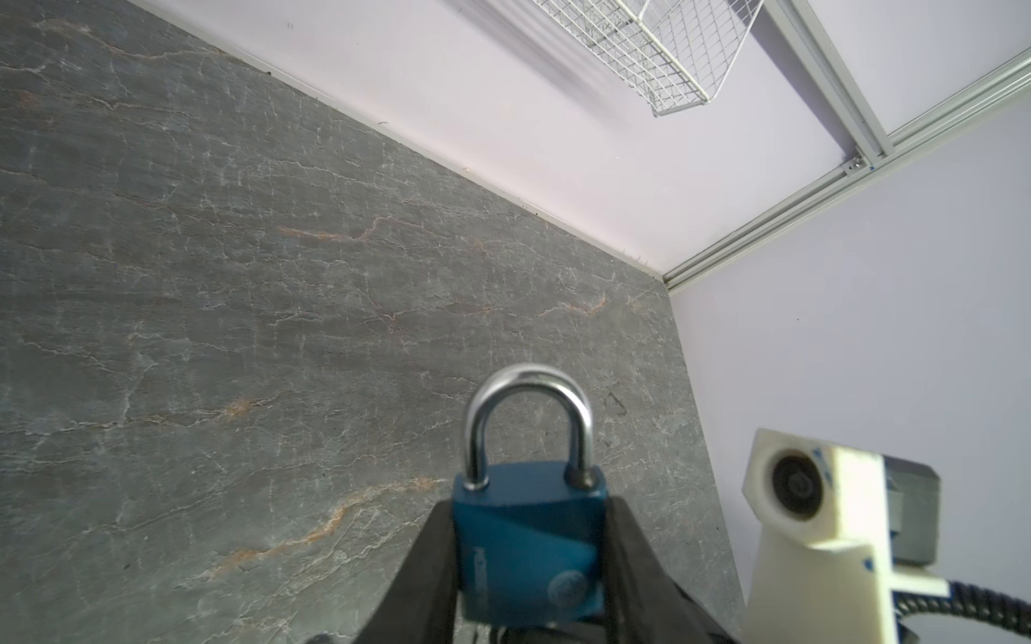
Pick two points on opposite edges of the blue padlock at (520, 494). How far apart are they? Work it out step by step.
Actual size ≈ 3.7 cm
Opposite edges: (452, 497), (606, 492)
Apparent size = √((606 - 452)² + (497 - 492)²) = 154 px
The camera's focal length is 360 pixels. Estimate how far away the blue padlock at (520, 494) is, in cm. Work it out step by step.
Distance from the camera = focal length × actual size / apparent size = 360 × 3.7 / 154 = 8.6 cm
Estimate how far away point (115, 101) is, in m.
0.32
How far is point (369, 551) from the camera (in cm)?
30.1
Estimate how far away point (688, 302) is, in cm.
80.1
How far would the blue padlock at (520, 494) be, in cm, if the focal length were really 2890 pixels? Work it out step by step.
Distance from the camera = focal length × actual size / apparent size = 2890 × 3.7 / 154 = 69.4 cm
